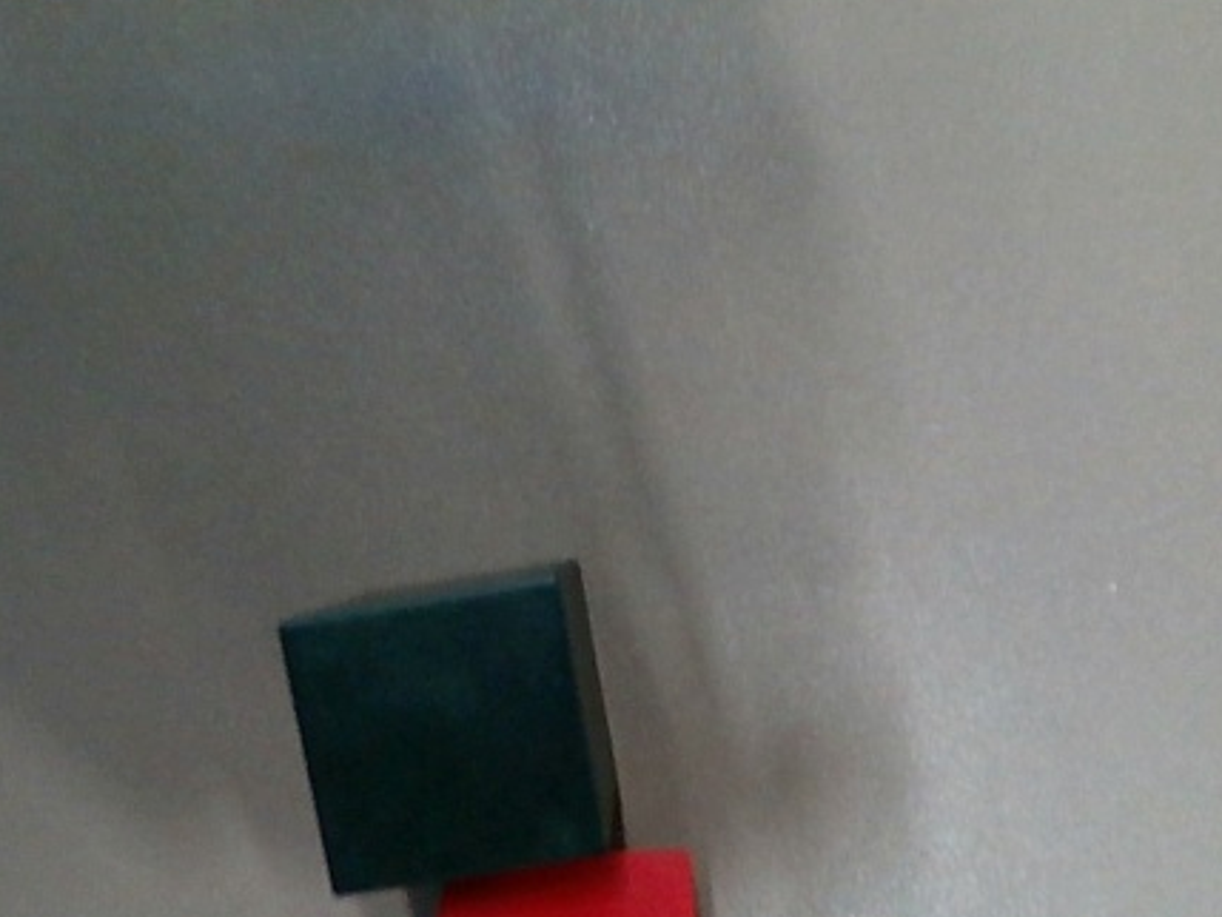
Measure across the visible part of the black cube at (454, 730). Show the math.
True size ≈ 3.2 cm
Edges: (426, 588), (483, 873)
Size in the image = √((483 - 426)² + (873 - 588)²) = 291 px
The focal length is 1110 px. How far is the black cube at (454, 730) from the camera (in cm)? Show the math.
Depth = focal length × true size / size in the image = 1110 × 3.2 / 291 = 12.2 cm
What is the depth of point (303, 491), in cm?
16.1
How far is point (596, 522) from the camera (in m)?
0.160
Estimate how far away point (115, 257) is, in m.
0.158
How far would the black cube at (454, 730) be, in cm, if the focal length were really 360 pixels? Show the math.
Depth = focal length × true size / size in the image = 360 × 3.2 / 291 = 4.0 cm
